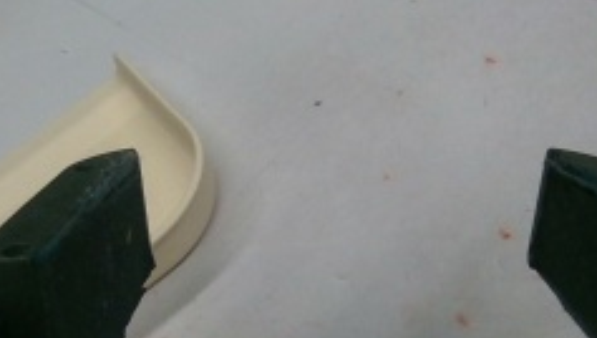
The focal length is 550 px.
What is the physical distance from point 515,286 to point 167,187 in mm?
120

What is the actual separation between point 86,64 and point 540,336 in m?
0.22

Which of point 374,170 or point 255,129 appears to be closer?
point 374,170

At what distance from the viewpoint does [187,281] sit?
172 millimetres

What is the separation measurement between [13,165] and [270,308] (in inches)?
5.17

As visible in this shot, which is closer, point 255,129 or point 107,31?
point 255,129

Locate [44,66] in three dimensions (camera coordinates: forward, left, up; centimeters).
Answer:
(26.6, 12.0, 4.8)

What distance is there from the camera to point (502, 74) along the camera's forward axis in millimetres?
193

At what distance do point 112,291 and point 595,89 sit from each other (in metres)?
0.16

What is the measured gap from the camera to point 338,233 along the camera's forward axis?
16.9 centimetres

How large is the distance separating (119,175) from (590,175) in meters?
0.08

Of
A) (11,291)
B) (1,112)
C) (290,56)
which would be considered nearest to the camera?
(11,291)

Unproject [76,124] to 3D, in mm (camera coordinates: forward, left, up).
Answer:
(228, 91, 18)

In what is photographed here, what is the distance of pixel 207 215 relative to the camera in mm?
179

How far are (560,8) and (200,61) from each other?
14.3 cm

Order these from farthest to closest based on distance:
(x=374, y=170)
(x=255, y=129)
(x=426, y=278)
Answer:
(x=255, y=129), (x=374, y=170), (x=426, y=278)

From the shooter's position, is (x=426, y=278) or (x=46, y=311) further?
(x=426, y=278)

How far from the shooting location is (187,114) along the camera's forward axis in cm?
22.0

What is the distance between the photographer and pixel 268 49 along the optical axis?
0.764 feet

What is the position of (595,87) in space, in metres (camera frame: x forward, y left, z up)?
(0.179, -0.097, 0.027)

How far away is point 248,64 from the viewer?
23.0cm

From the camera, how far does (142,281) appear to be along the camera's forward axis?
10.2 centimetres

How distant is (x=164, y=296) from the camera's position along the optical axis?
6.72 inches
